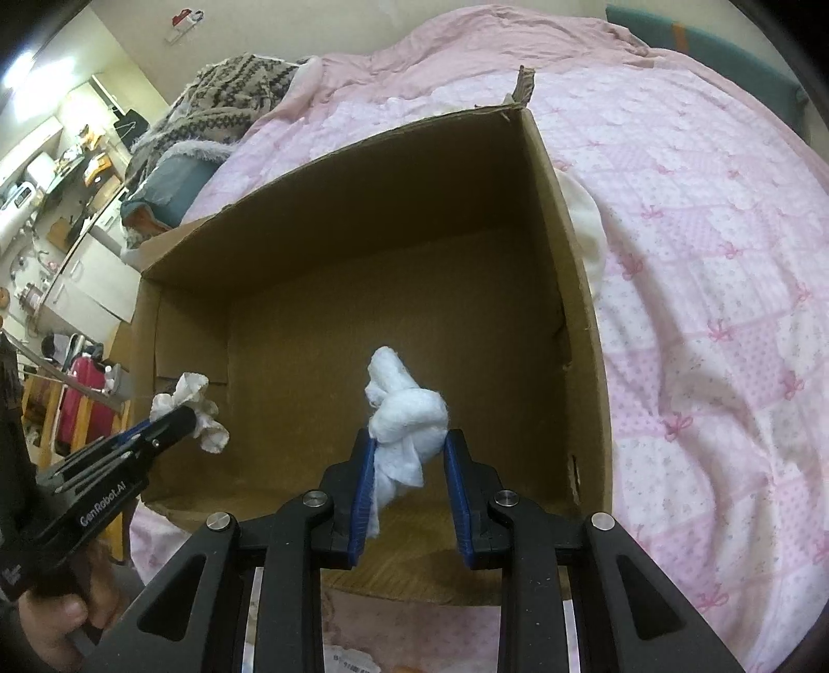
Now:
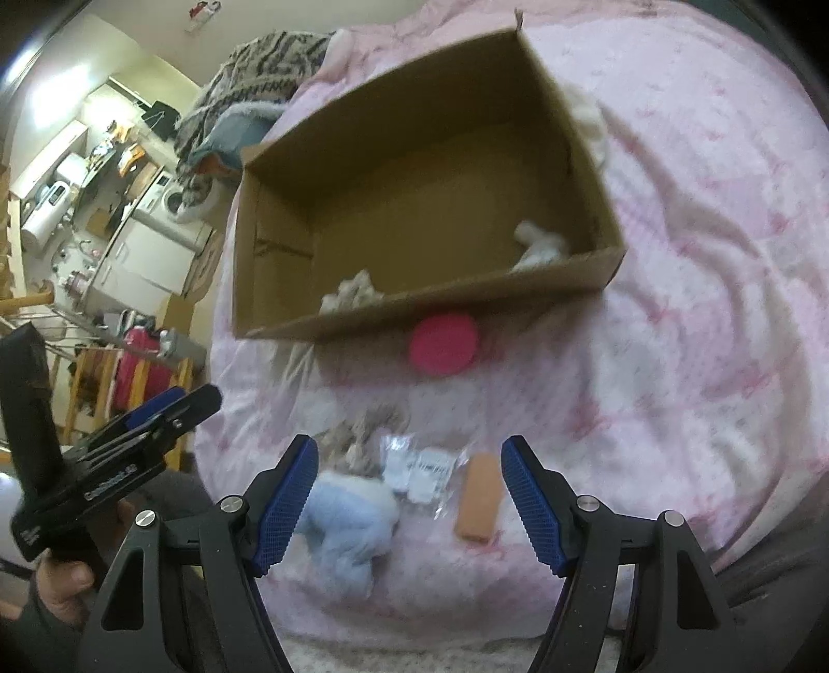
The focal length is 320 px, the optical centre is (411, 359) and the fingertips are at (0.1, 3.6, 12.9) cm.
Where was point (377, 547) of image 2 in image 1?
out of view
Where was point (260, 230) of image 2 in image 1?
[160, 363]
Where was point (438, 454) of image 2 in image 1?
[363, 657]
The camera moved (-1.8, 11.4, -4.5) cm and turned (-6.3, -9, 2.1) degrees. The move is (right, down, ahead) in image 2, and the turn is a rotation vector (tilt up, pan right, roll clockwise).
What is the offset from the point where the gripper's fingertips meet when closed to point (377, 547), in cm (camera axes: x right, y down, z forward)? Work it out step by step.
Match in image 1: out of view, so can't triangulate
Depth ≈ 15.9 cm
Right of the camera ≈ -2.0 cm
Down from the camera ≈ 10.8 cm
Offset = (right, down, depth) - fingertips = (-2.0, 10.8, 15.9) - (0.1, 3.6, 12.9) = (-2.1, 7.2, 3.0) cm
Between the fingers? no
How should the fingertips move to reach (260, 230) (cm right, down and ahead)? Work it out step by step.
Match in image 1: (160, 363)
Lens distortion: too large to triangulate
Depth ≈ 27.2 cm
Right of the camera ≈ -14.9 cm
Down from the camera ≈ -12.8 cm
Offset = (right, down, depth) - fingertips = (-14.9, -12.8, 27.2) - (0.1, 3.6, 12.9) = (-15.0, -16.4, 14.3) cm
Between the fingers? no
